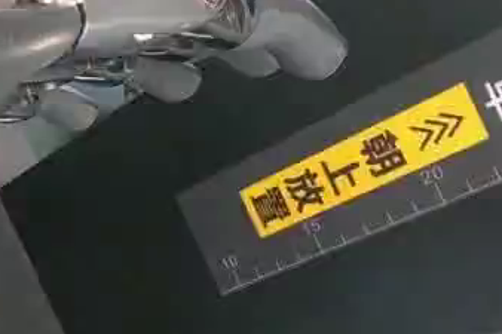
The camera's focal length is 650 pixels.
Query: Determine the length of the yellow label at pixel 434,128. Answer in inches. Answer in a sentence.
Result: Physically, the yellow label at pixel 434,128 is about 3.7 inches in length.
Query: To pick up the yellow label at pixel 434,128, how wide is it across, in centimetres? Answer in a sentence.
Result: Width-wise, the yellow label at pixel 434,128 comes in at 2.2 centimetres.
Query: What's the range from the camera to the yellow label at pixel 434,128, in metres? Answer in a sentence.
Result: The z-distance from the camera to the yellow label at pixel 434,128 is 0.232 metres.
